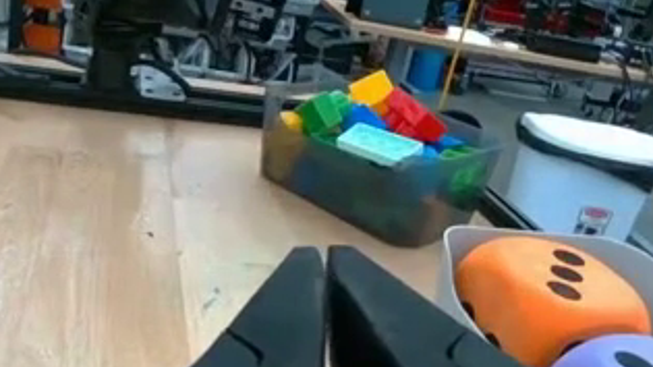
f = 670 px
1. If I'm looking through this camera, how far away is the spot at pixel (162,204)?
I'd estimate 21.0 inches.
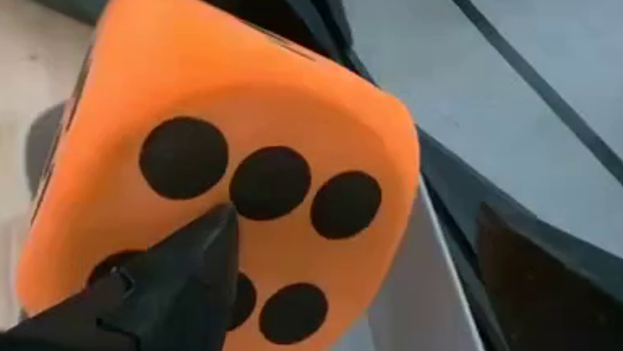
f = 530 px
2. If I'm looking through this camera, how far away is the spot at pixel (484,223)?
I'd estimate 4.1 inches.
